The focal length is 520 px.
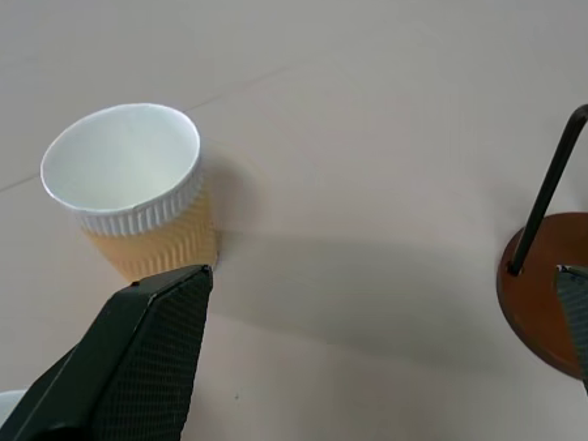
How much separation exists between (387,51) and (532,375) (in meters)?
0.291

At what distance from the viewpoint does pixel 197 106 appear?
40.5cm

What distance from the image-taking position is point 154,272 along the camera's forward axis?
0.266m

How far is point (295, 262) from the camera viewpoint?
0.987 ft

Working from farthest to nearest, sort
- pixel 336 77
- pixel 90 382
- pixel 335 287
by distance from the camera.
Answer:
pixel 336 77 > pixel 335 287 > pixel 90 382

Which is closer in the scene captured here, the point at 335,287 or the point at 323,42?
the point at 335,287

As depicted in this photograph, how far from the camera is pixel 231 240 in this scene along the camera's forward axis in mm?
316

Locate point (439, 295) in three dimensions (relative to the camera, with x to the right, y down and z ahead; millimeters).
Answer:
(80, 41, 276)

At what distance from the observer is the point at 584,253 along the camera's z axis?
0.905 ft

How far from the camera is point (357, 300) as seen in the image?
0.280 meters

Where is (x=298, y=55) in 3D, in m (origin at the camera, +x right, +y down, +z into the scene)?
(0.004, -0.139, 0.438)

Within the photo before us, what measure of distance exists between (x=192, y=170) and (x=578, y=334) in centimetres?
18.5

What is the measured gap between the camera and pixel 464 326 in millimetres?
263

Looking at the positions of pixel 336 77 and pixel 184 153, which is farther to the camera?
pixel 336 77

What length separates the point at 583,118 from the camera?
0.186 meters

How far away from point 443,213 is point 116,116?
193 mm

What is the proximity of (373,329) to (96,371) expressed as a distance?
217 millimetres
